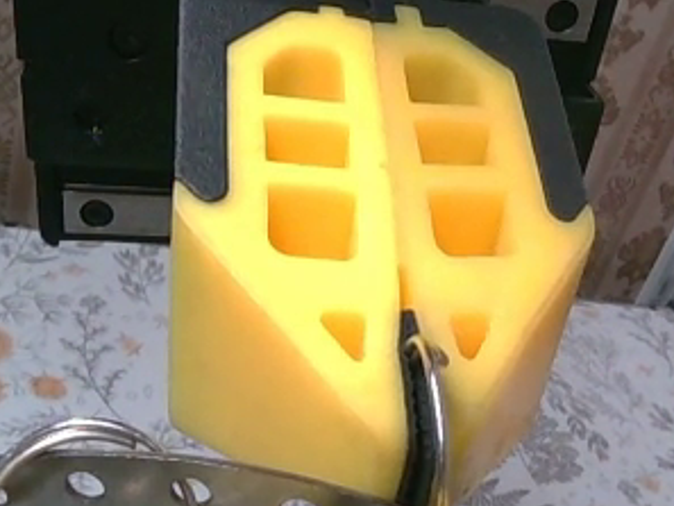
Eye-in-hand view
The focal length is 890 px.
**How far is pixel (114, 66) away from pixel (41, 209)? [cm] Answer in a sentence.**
The 3D distance between pixel (114, 66) and pixel (41, 209) comes to 3.6 cm.

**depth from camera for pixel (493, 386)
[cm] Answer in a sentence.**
Relative to the camera, pixel (493, 386) sits at a depth of 9.3 cm.

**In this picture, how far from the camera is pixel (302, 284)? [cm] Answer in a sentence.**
Pixel (302, 284) appears at a camera distance of 9.5 cm.

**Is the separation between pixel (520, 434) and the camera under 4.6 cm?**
No.

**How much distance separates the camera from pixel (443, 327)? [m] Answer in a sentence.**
Relative to the camera, pixel (443, 327) sits at a depth of 0.095 m.

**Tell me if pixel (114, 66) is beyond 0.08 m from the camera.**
Yes.

